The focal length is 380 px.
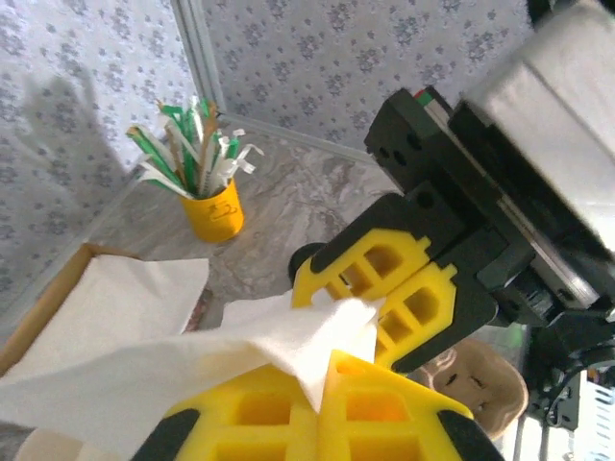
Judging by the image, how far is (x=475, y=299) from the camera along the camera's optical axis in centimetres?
11.9

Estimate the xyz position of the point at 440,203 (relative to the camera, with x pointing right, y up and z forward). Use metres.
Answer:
(0.042, 0.009, 0.123)

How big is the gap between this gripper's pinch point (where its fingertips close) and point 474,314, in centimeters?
5.8

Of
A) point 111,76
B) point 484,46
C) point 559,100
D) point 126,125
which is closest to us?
point 559,100

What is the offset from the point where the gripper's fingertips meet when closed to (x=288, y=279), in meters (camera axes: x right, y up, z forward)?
(-0.039, -0.041, 0.509)

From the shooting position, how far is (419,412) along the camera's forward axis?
2.45 inches

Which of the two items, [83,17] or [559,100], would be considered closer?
[559,100]

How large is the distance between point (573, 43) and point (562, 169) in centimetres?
2.1

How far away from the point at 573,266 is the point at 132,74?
74.6 cm

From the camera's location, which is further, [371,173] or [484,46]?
[371,173]

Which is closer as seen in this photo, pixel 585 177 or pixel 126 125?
pixel 585 177

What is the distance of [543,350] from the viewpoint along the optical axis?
0.508m

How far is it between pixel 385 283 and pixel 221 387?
6.7cm

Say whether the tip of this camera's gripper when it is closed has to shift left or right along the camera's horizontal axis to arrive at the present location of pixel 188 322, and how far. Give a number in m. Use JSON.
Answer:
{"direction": "left", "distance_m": 0.170}

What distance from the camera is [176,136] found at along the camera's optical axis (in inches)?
20.92

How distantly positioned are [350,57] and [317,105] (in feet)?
0.451

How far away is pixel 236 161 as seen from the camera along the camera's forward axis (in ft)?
1.636

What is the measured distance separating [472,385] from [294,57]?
63.1 centimetres

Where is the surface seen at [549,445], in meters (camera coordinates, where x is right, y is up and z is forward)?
(0.296, -0.268, 0.466)

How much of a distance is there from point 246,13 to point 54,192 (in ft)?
1.506

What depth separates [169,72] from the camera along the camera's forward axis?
2.482 ft

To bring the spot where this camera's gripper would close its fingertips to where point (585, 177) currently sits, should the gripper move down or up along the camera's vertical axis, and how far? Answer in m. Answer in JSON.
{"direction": "up", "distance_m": 0.045}

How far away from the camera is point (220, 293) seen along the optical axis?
0.589 metres

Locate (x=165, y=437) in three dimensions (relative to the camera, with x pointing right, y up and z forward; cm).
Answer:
(-2.2, -3.1, 5.6)

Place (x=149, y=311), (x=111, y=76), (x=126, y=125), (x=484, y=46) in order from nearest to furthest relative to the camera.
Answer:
(x=149, y=311)
(x=484, y=46)
(x=111, y=76)
(x=126, y=125)

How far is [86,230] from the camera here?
26.74 inches

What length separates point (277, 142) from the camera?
2.563 feet
